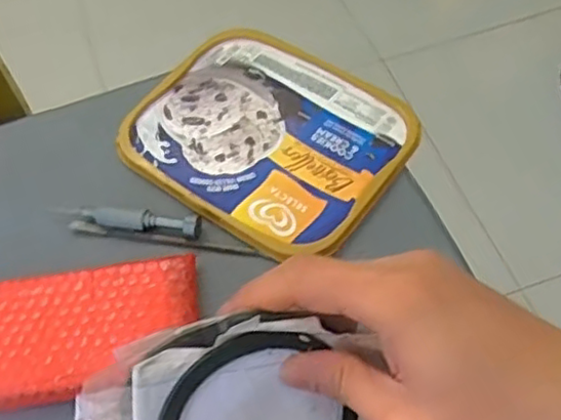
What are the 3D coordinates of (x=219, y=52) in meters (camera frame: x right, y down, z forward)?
(-0.050, -0.131, 0.567)

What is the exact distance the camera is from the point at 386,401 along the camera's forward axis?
0.890 ft

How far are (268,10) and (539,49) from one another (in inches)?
25.55

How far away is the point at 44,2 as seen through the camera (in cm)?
165.9

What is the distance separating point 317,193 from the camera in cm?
48.8

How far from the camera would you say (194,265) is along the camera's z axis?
0.46 meters

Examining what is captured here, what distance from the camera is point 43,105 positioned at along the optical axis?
1.49 metres

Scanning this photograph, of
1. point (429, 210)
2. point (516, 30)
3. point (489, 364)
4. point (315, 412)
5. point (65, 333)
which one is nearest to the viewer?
point (489, 364)

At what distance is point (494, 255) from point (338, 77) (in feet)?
2.54

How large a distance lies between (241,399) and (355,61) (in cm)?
118.3

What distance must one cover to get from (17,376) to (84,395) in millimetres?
149

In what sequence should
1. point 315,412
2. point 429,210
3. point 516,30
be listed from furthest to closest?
point 516,30 → point 429,210 → point 315,412

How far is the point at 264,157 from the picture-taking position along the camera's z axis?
50.3 cm

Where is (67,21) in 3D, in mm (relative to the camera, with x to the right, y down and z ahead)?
(-520, -461, 1650)

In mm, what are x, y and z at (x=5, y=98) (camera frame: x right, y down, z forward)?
(-540, -219, 1329)

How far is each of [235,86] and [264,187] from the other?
0.10 m

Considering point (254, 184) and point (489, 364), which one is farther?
point (254, 184)

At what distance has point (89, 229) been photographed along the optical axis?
48.7 centimetres

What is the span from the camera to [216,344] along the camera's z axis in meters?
0.29

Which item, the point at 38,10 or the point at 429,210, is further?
the point at 38,10

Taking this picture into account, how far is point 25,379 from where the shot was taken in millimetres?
417

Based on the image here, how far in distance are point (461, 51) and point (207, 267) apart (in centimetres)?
120.6

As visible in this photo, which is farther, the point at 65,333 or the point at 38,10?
the point at 38,10
